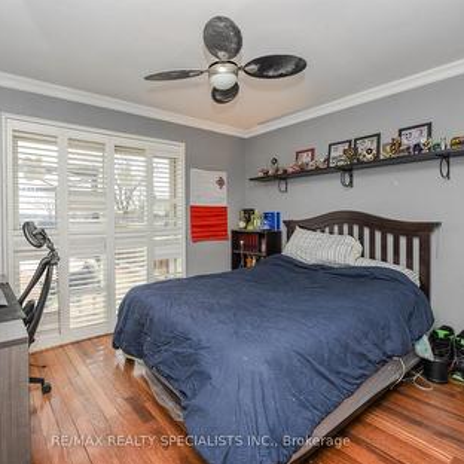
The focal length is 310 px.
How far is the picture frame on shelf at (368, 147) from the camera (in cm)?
311.6
